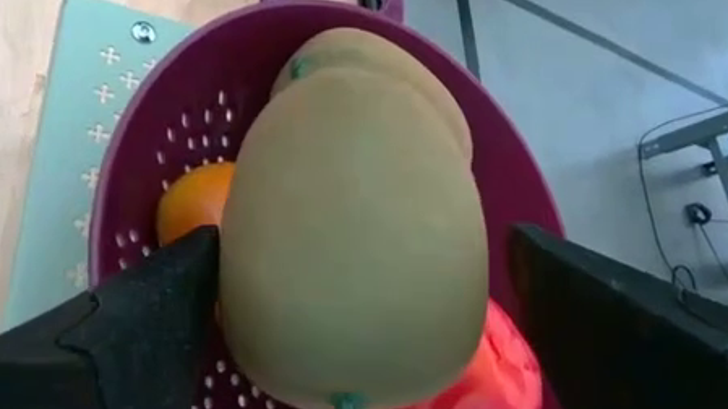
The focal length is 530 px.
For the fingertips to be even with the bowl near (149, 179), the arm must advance 0.9 inches.
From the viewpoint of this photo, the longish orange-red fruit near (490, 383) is 5.0 inches away.
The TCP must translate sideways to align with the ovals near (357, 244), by 0.1 inches to the left.
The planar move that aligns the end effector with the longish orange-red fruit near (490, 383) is 1.3 inches to the right and 1.6 inches down.
